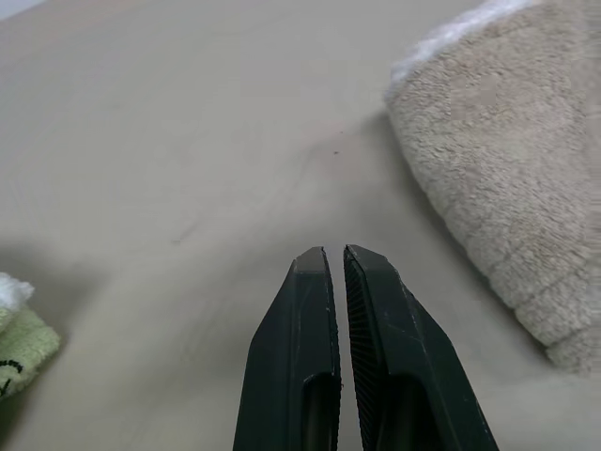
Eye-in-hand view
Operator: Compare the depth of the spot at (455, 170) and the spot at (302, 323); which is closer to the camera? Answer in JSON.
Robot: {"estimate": "spot at (302, 323)"}
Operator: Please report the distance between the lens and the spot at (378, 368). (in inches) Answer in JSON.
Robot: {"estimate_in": 2.4}
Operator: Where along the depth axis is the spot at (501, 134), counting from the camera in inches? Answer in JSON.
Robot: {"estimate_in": 4.4}
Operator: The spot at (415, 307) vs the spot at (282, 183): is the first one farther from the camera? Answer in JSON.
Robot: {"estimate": false}
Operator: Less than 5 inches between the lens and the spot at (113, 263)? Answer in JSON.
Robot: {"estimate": false}
